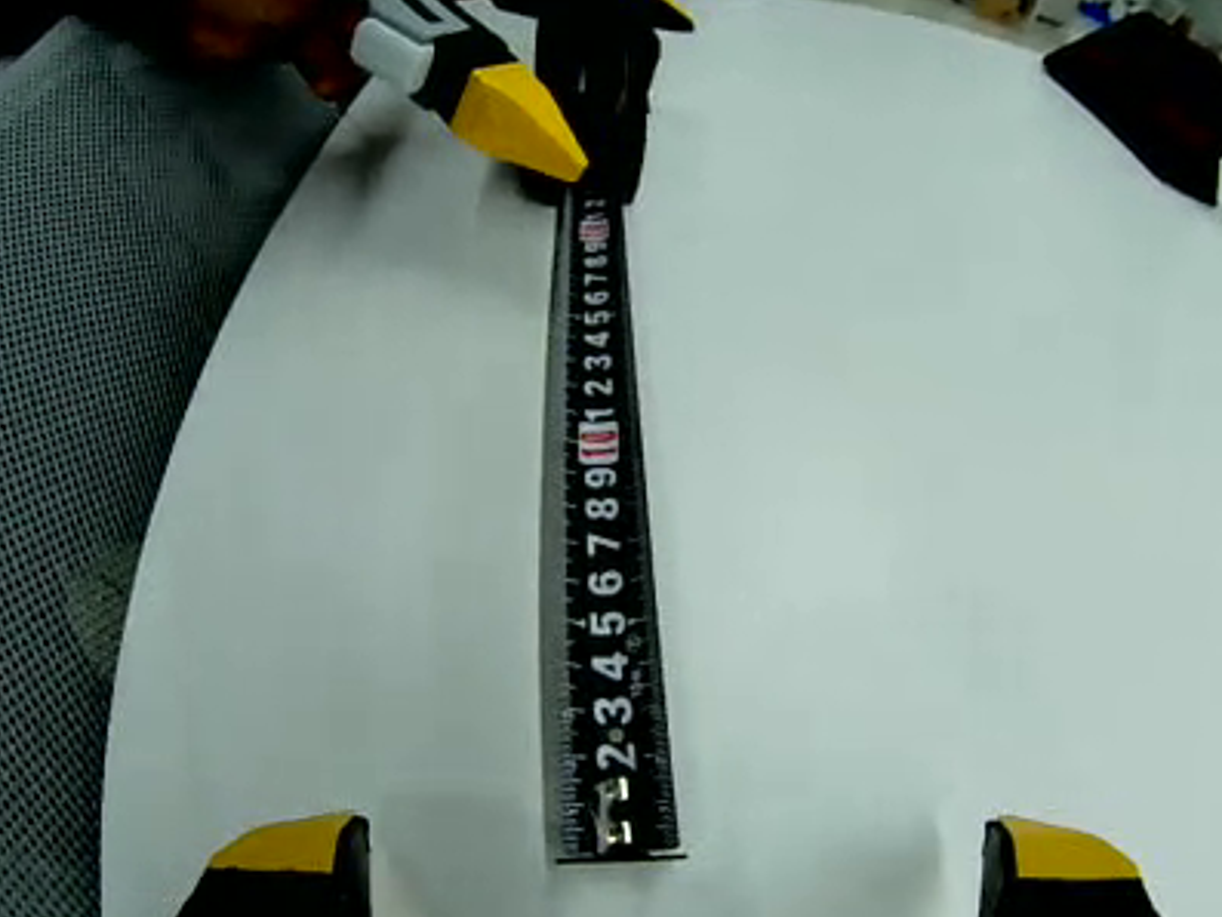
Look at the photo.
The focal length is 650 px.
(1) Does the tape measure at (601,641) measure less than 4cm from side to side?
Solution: Yes.
